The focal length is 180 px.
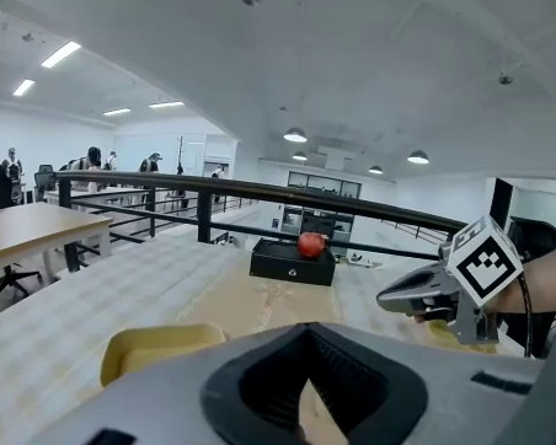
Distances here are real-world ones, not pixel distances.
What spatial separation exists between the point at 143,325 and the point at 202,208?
0.746m

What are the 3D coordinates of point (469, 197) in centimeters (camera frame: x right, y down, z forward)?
(466.9, -70.6, 318.5)

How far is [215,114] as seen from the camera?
354.1cm

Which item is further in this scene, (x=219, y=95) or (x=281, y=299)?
(x=219, y=95)

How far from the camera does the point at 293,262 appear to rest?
20.14 inches

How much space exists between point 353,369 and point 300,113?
18.340ft

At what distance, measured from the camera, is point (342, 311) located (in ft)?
1.303

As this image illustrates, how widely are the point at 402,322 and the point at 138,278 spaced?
2.205ft

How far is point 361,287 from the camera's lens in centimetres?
52.7

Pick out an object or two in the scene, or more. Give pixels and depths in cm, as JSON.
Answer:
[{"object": "black box", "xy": [292, 262], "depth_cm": 51.2}, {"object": "red apple", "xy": [310, 244], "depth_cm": 53.8}]

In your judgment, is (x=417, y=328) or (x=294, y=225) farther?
(x=294, y=225)

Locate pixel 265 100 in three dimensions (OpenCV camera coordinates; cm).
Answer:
(-39.7, -314.2, 436.3)

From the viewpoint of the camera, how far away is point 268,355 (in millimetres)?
71

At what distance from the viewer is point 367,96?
342.6 centimetres

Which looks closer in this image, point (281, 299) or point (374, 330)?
point (374, 330)

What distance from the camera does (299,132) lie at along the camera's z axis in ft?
13.346

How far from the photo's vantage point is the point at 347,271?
2.096 feet

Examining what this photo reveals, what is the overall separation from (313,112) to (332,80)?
1294mm
